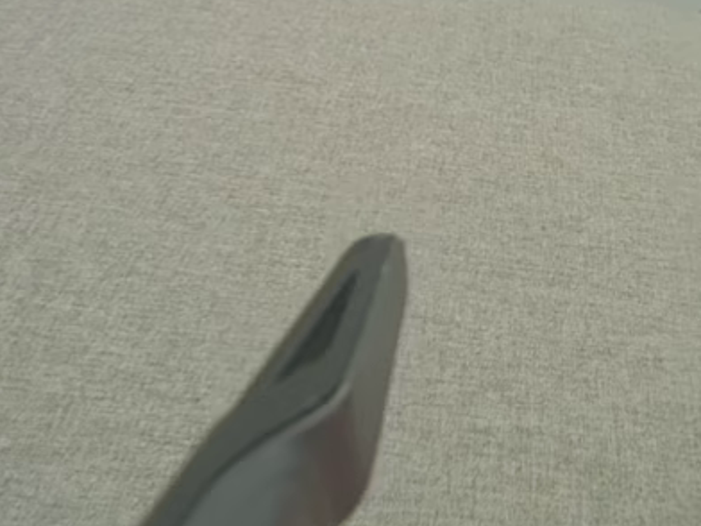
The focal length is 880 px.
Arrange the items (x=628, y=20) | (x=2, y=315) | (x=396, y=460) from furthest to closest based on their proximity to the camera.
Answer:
(x=628, y=20)
(x=2, y=315)
(x=396, y=460)

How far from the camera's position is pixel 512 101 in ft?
1.157

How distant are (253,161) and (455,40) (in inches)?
4.93

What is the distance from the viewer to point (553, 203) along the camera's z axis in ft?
1.001

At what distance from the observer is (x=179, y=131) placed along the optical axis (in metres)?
0.332

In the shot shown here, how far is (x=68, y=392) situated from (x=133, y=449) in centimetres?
2.6

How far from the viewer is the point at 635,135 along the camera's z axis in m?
0.337

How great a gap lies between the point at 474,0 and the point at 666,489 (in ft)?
0.924

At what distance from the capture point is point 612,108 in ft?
1.157

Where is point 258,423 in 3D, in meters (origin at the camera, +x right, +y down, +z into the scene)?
(-0.008, 0.014, 0.082)

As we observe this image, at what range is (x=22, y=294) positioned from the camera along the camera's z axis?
0.905ft

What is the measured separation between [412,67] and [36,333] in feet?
0.599

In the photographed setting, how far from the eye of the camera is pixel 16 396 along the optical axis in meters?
0.251

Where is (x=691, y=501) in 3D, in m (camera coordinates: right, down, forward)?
(0.091, 0.065, 0.224)

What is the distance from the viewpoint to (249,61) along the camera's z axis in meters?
0.366

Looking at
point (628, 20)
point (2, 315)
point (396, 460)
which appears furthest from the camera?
point (628, 20)

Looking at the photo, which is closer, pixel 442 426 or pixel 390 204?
pixel 442 426

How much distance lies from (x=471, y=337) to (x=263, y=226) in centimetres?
7.9

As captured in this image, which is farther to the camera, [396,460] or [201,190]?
[201,190]

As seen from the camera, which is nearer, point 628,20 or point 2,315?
point 2,315

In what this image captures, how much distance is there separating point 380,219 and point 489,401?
3.16 inches

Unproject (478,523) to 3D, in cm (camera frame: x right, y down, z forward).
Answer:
(3.3, 6.6, 22.3)

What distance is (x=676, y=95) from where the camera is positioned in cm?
36.3
